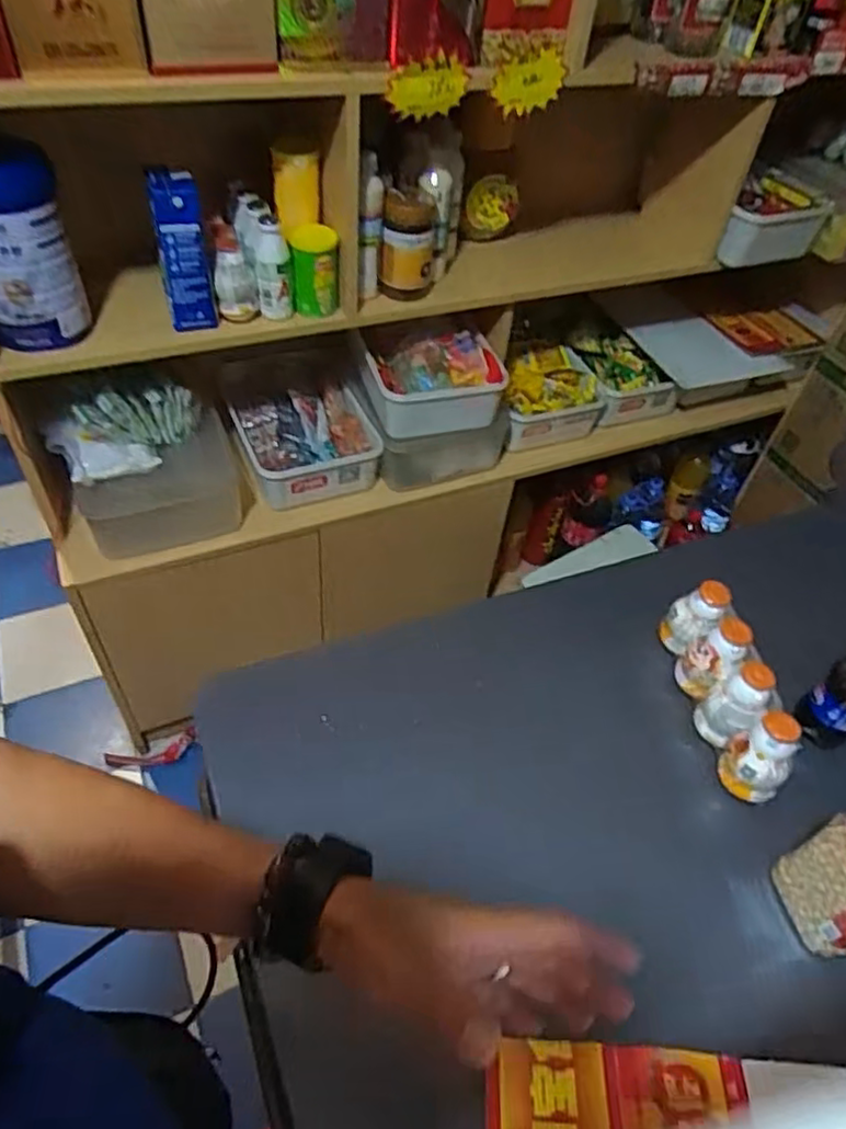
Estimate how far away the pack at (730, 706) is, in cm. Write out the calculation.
Endpoints: (679, 597), (775, 796)
Physical size ≈ 24.1 cm
Apparent size = sqrt((775 - 679)^2 + (796 - 597)^2) = 221 px
Focal length ≈ 710 px
Distance = focal length * physical size / apparent size = 710 * 24.1 / 221 = 77.4 cm
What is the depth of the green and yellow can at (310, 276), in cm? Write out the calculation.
Endpoints: (313, 223), (313, 318)
Physical size ≈ 14.2 cm
Apparent size = 318 - 223 = 95 px
Distance = focal length * physical size / apparent size = 710 * 14.2 / 95 = 106.1 cm
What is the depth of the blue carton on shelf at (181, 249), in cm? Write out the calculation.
Endpoints: (168, 169), (197, 331)
Physical size ≈ 22.6 cm
Apparent size = sqrt((197 - 168)^2 + (331 - 169)^2) = 165 px
Distance = focal length * physical size / apparent size = 710 * 22.6 / 165 = 97.2 cm
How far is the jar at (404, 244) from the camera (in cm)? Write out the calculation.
Endpoints: (411, 189), (404, 300)
Physical size ≈ 17.2 cm
Apparent size = sqrt((411 - 404)^2 + (300 - 189)^2) = 111 px
Distance = focal length * physical size / apparent size = 710 * 17.2 / 111 = 110.0 cm
